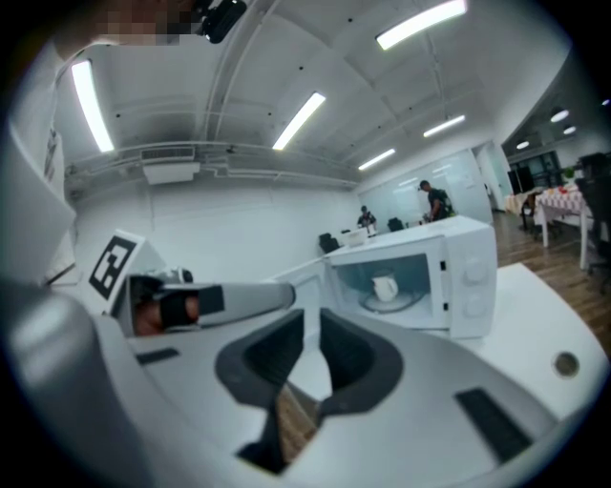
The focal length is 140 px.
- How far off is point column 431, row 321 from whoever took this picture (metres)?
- 0.266 m
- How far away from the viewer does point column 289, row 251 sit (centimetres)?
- 355.7 cm
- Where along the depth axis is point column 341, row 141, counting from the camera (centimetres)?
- 393.7 cm
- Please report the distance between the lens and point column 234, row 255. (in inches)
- 110.6 in
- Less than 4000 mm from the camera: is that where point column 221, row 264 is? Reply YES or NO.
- YES
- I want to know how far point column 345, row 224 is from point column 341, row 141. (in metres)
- 2.759 m
